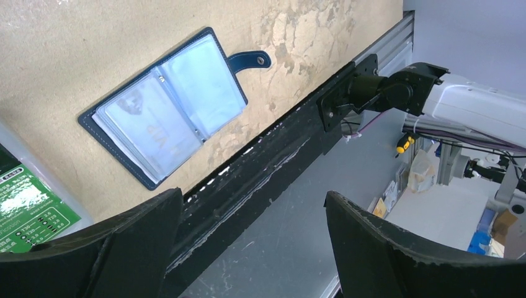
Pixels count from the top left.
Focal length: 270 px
[request] From the viewpoint of someone looking back toward the camera, is the card holder at (x=152, y=123) on their right or left?
[reply] right
[request] Viewed in portrait after an anticlockwise quarter-turn, does the card holder at (x=152, y=123) lie toward the bottom or top?
[reply] bottom
